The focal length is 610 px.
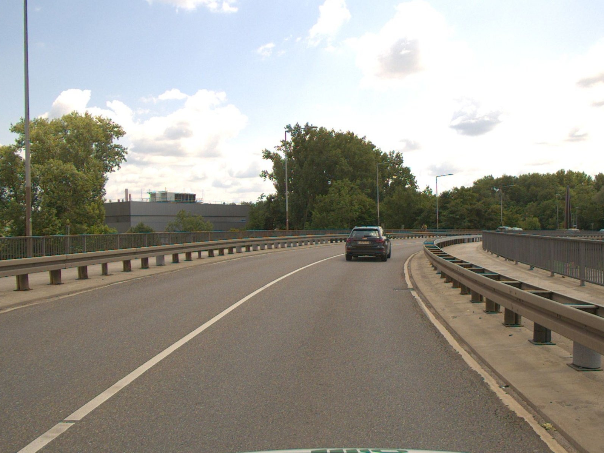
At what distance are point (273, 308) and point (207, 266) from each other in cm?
1075

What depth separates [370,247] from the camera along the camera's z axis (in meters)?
24.9

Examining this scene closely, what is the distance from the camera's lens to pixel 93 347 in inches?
299

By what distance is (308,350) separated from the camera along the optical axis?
748 cm

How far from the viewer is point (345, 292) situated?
45.6 feet

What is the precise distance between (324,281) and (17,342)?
31.1 ft

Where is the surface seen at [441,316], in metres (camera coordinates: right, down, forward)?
(2.36, 1.45, 10.24)

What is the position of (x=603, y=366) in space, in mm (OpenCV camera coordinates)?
(2997, 1327, 5956)

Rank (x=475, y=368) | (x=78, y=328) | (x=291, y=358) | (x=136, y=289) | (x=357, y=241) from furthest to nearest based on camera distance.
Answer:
(x=357, y=241)
(x=136, y=289)
(x=78, y=328)
(x=291, y=358)
(x=475, y=368)

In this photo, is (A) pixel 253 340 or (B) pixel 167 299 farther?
(B) pixel 167 299

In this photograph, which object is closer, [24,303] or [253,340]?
[253,340]

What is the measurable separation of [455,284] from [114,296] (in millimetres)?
7591

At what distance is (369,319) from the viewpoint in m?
10.1

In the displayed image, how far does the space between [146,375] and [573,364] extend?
4.40 metres

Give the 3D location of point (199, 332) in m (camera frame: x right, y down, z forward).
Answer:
(-1.44, 1.43, 8.66)

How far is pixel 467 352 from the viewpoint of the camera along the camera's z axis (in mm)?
7336

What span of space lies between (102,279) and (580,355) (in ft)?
41.6

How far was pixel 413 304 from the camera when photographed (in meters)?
12.1

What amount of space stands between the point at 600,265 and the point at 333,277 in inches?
303

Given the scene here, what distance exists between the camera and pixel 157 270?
19390 millimetres

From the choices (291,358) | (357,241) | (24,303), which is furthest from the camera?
(357,241)

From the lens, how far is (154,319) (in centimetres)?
986

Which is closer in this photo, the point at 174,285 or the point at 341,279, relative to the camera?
the point at 174,285
